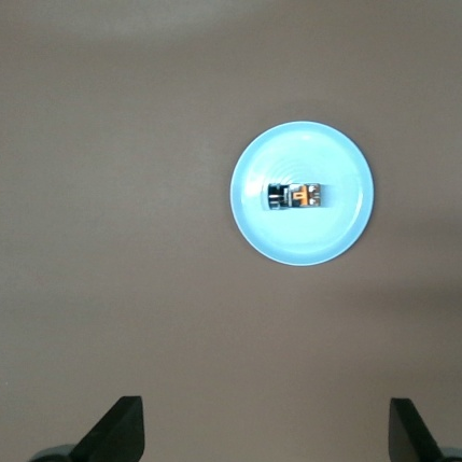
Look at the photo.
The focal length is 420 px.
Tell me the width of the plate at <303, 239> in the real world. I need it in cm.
about 18.9 centimeters
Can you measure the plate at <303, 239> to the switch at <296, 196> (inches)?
about 2.5 inches
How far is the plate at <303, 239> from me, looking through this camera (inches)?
about 22.2 inches
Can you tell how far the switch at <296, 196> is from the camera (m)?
about 0.532 meters
